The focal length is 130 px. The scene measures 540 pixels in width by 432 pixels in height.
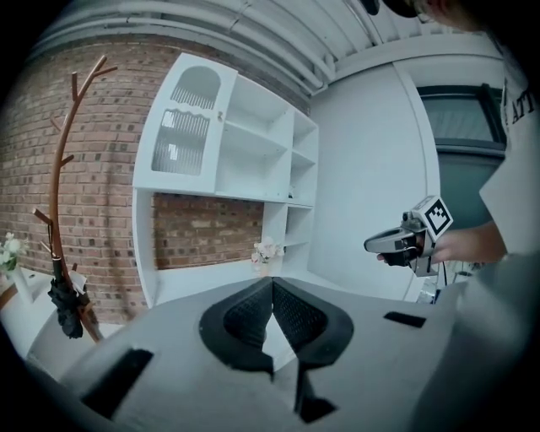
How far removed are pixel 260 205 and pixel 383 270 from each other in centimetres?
108.8

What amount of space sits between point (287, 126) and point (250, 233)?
79.4 centimetres

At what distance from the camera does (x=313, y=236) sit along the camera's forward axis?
1.23m

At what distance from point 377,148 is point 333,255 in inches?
38.99

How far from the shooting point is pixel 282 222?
75.6 centimetres

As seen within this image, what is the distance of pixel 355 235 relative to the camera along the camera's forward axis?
3.029 feet

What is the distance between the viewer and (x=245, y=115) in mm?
740

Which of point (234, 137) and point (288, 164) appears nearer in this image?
point (234, 137)

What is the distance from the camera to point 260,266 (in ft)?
2.50

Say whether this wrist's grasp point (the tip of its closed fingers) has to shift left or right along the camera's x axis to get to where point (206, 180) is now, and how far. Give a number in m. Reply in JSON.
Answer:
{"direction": "left", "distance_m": 0.250}

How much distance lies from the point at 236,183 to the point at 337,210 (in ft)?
2.85

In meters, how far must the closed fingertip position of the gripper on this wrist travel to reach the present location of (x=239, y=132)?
0.65

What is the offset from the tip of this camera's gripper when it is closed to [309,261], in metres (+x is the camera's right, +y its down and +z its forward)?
(0.396, 0.425, 1.135)

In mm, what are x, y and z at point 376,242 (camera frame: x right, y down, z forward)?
(222, 58, 218)

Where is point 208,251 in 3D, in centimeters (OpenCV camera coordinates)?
(-40.9, 24.1, 78.8)

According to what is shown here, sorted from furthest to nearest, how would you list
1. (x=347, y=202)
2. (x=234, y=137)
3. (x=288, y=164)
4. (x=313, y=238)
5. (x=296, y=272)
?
(x=313, y=238)
(x=347, y=202)
(x=296, y=272)
(x=288, y=164)
(x=234, y=137)

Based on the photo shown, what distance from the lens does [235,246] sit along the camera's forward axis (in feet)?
2.97

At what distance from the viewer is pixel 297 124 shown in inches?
33.17

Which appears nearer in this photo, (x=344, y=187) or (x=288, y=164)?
(x=288, y=164)

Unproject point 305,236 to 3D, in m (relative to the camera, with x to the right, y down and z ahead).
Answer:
(0.270, 0.165, 0.938)

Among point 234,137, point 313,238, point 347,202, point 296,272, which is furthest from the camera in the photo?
point 313,238

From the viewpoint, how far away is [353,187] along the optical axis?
0.94 m

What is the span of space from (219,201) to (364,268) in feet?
3.95

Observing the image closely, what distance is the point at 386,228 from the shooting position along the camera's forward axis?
2.450 ft

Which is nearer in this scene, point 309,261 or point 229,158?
point 229,158

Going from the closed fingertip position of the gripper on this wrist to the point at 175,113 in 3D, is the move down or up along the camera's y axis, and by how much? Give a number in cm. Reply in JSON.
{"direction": "up", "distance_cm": 43.5}

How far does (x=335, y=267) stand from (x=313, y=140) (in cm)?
110.0
